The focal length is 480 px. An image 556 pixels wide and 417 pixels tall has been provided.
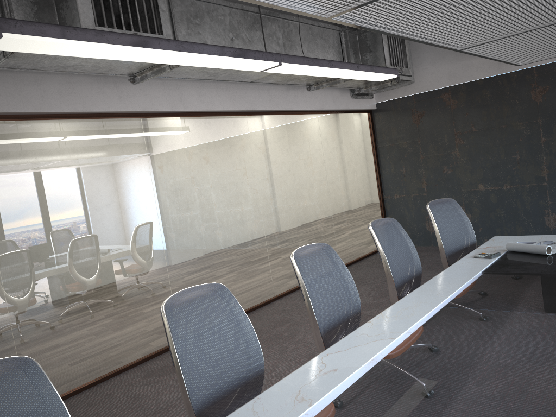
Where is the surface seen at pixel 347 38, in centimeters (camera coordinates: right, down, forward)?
(85, -206, 583)

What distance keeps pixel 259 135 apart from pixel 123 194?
2142mm

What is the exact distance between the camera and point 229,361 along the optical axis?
7.42 ft

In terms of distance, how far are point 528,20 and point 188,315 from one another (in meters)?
2.57

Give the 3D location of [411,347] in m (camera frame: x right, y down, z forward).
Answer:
(0.63, 0.65, 2.27)

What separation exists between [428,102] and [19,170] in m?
6.08

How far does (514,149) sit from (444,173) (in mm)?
1097

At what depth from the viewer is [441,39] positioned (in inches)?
118

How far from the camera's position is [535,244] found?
3.62 metres

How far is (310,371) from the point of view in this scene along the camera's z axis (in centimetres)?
217

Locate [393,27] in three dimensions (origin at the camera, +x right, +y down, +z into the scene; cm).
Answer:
(61, -95, 254)

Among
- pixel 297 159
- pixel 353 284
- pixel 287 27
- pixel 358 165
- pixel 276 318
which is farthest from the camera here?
pixel 358 165

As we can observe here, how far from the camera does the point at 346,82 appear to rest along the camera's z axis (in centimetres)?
642

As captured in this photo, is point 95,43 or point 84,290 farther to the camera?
point 84,290

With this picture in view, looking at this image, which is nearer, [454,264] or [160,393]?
[454,264]

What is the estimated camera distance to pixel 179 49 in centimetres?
295

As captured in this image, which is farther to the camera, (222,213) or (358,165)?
(358,165)

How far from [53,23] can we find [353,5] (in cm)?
217

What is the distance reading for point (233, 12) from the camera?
4471mm

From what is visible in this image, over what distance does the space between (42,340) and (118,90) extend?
2332 mm

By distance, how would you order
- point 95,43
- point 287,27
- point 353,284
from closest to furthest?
point 95,43 < point 353,284 < point 287,27

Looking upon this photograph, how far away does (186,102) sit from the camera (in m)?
5.19

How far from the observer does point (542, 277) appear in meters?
3.02
